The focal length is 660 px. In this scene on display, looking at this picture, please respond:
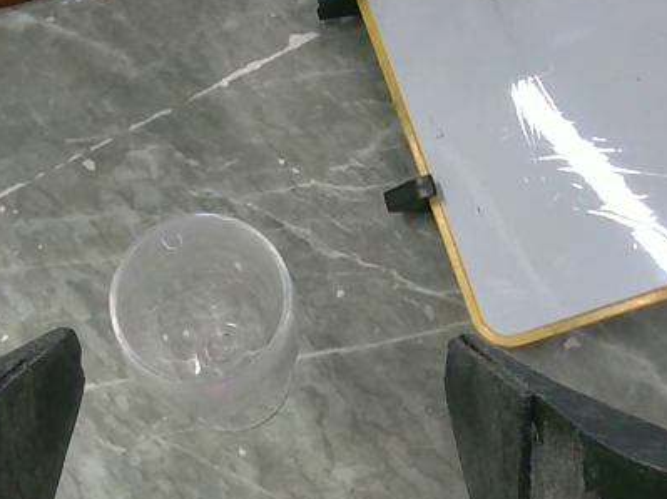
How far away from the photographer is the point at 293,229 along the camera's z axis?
0.406 m

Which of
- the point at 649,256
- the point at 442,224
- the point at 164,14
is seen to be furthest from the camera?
the point at 164,14

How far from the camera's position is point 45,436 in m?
0.120

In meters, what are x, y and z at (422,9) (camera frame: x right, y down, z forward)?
(0.054, -0.147, 0.409)

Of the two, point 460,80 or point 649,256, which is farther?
point 460,80

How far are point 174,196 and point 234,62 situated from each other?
103 mm

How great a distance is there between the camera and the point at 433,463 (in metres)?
0.370

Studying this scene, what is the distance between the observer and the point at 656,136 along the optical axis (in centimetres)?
34.2

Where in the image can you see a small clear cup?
[203,321]

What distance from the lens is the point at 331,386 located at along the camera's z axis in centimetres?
37.8

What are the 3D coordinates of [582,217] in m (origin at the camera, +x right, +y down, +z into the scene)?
(0.130, -0.016, 0.354)

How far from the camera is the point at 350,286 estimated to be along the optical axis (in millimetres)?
397

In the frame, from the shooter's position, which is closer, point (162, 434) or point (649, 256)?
point (649, 256)

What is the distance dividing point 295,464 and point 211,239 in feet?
0.617

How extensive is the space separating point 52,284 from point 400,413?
0.218m

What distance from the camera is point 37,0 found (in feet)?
1.447

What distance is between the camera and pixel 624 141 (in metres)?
0.349

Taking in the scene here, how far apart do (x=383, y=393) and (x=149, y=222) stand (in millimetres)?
174
